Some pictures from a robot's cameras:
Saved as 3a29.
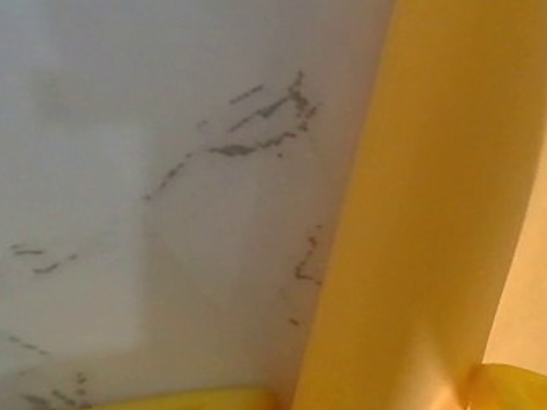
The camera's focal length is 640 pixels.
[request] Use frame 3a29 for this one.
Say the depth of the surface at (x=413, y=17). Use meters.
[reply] Roughly 0.071 m.
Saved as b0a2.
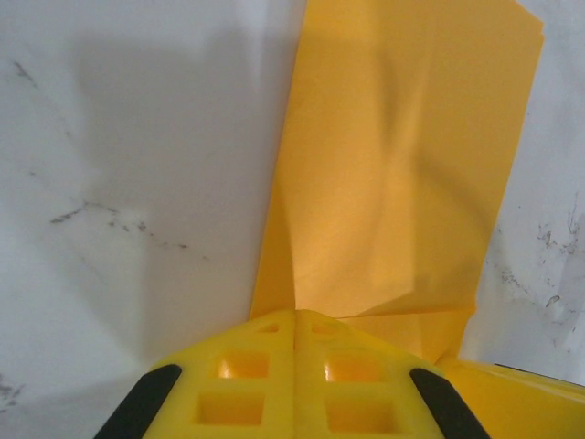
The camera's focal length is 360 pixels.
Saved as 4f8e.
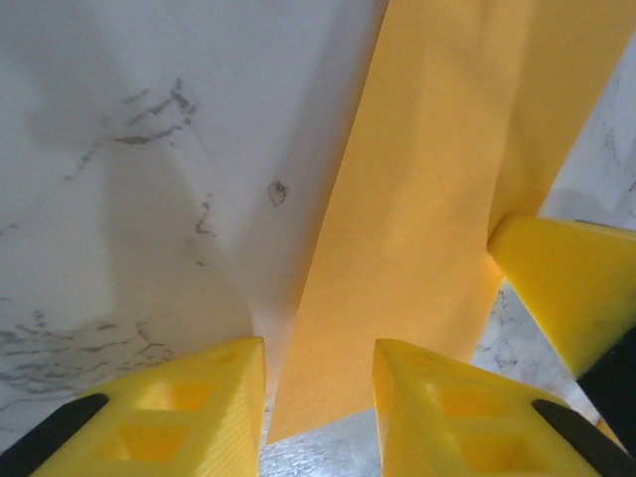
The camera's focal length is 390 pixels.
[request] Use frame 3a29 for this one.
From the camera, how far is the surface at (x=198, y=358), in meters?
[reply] It's roughly 0.082 m from the lens.
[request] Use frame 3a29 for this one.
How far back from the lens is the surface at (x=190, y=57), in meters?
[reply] About 0.068 m from the camera.
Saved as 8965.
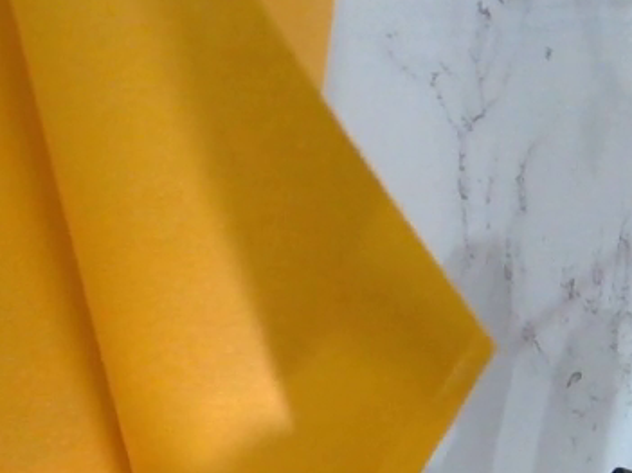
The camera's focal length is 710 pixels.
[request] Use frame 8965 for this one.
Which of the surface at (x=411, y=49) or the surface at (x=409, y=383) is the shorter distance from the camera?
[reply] It looks like the surface at (x=409, y=383) is nearer.
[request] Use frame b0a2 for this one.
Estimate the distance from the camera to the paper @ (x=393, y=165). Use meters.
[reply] Roughly 0.099 m from the viewpoint.
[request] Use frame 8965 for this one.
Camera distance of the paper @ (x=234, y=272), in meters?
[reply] Its depth is about 0.088 m.
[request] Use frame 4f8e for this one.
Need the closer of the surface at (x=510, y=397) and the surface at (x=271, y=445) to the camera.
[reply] The surface at (x=510, y=397) sits closer.
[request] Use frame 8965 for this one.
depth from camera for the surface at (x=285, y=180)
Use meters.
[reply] 0.089 m.
